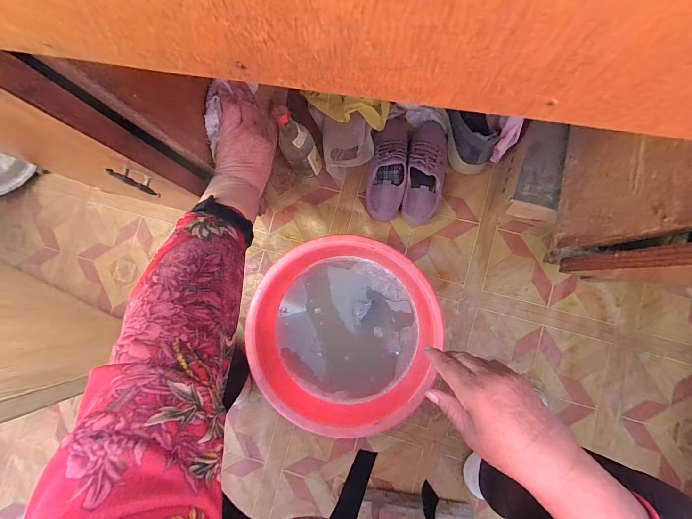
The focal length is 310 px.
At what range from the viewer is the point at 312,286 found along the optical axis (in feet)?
3.741

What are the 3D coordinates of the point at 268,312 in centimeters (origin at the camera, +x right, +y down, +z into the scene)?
(-16.0, 10.9, 64.5)

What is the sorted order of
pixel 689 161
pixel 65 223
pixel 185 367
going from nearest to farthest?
pixel 185 367, pixel 689 161, pixel 65 223

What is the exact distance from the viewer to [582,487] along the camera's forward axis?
0.240 meters

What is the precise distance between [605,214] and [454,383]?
0.342 metres

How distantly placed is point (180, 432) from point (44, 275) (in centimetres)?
87.6

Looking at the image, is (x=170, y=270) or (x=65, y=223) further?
(x=65, y=223)

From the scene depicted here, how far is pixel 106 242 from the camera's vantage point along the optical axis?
2.539 ft

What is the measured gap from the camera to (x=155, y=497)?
17.6cm

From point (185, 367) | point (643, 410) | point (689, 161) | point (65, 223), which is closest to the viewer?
point (185, 367)

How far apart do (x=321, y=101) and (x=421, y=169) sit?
0.262 meters

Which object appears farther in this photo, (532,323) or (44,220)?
(44,220)

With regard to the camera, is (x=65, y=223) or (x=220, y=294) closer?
(x=220, y=294)

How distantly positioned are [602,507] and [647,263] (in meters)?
0.274

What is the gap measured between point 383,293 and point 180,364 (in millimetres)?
497

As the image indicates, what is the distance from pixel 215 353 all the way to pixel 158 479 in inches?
3.96

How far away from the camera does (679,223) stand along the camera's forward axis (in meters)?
0.326

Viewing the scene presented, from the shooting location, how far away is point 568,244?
0.511m

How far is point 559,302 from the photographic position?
0.691 meters

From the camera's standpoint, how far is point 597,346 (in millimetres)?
681

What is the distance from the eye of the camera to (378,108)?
0.632 m

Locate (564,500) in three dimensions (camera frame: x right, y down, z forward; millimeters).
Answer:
(169, 186, 243)

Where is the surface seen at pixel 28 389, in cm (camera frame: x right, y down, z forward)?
(-43.1, 17.6, 42.5)
